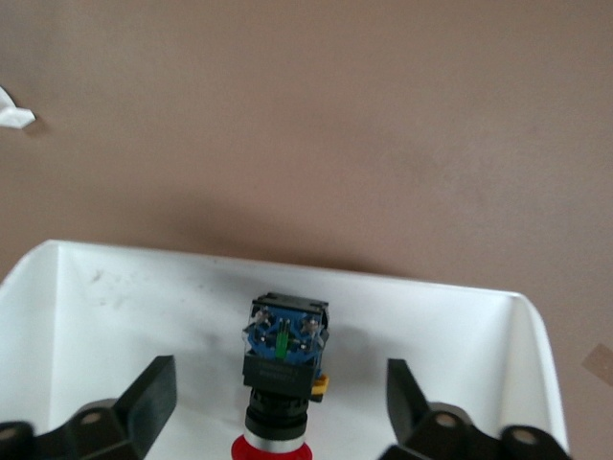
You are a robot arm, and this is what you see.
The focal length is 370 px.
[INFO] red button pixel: (283, 369)
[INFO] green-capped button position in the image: Not found.
